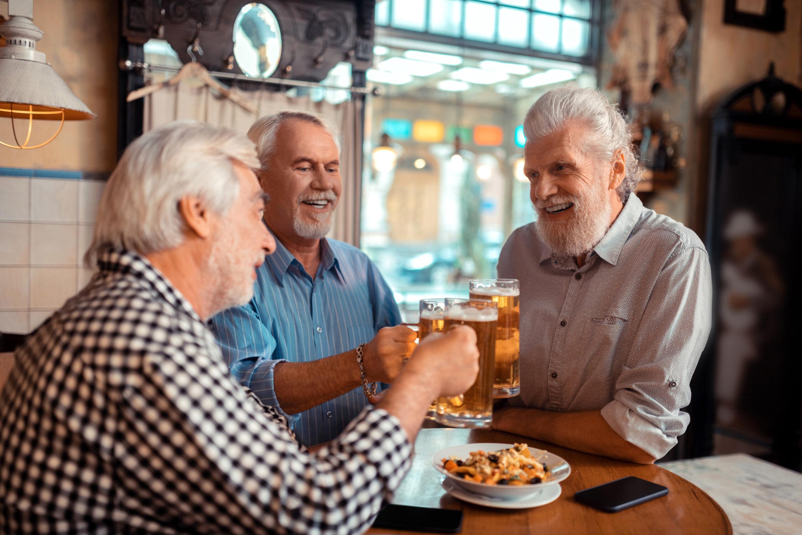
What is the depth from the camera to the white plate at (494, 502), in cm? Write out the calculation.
Edges: (443, 488), (560, 494)
Physical size across the line of sight ≈ 24.6 cm
Size in the image = √((560 − 443)² + (494 − 488)²) = 117 px
Focal length ≈ 640 px
Depth = focal length × physical size / size in the image = 640 × 24.6 / 117 = 134.6 cm
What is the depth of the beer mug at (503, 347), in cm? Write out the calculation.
Edges: (494, 279), (497, 398)
Physical size across the line of sight ≈ 27.3 cm
Size in the image = √((497 − 494)² + (398 − 279)²) = 119 px
Depth = focal length × physical size / size in the image = 640 × 27.3 / 119 = 146.8 cm
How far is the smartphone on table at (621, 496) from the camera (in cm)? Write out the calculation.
Edges: (574, 497), (668, 489)
Physical size across the line of sight ≈ 20.4 cm
Size in the image = √((668 − 574)² + (497 − 489)²) = 94 px
Depth = focal length × physical size / size in the image = 640 × 20.4 / 94 = 138.9 cm
